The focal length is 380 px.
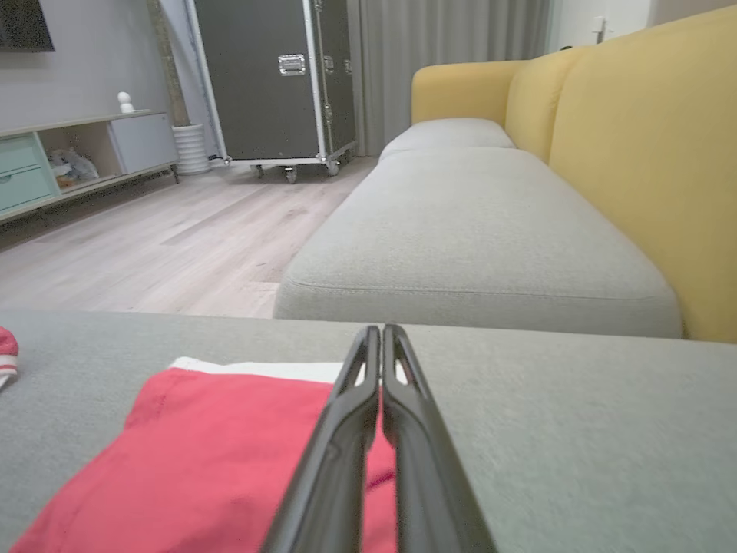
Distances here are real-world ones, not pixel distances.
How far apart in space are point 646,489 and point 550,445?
4.9 centimetres

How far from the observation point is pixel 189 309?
1145 mm

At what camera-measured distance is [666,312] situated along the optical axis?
45.5cm

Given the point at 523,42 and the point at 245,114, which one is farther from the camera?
the point at 523,42

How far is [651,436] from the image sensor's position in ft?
0.69

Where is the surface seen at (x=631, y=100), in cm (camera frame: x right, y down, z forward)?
(50.1, -33.6, 72.2)

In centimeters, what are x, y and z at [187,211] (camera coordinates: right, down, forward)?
(-100.0, -35.6, 214.1)

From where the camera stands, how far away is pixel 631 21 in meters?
1.43

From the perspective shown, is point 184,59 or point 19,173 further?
point 184,59

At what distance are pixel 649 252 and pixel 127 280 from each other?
152.1 cm

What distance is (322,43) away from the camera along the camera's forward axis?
2350 millimetres

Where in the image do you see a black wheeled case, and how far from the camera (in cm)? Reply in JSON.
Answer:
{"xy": [276, 77], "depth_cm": 233.5}

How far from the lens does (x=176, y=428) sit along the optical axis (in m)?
0.19

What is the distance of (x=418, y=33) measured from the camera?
305.4cm

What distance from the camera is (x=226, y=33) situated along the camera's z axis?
2287mm

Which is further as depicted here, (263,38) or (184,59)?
(184,59)

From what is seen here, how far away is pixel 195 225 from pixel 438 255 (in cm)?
170.2

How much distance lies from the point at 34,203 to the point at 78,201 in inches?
32.37
